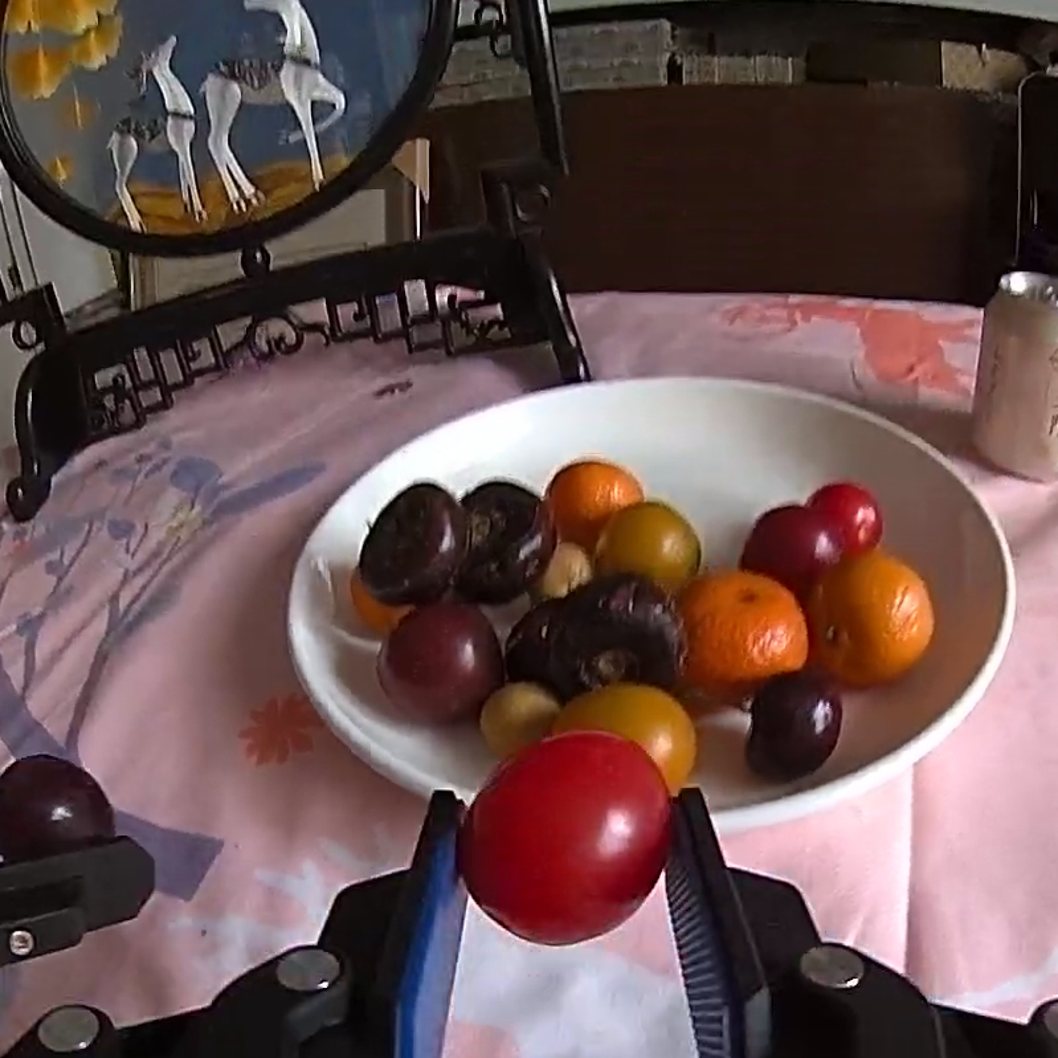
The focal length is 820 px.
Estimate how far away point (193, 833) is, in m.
0.239
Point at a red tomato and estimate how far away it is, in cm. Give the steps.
Pixel: (563, 841)
Edge pixels: (491, 918), (649, 760)
Apparent size = sqrt((649 - 491)^2 + (918 - 760)^2) = 223 px
Physical size ≈ 3.2 cm
Distance = focal length * physical size / apparent size = 820 * 3.2 / 223 = 11.8 cm
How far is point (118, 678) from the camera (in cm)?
29.9
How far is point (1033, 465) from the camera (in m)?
0.346
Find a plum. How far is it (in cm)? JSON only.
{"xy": [53, 799], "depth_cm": 13.9}
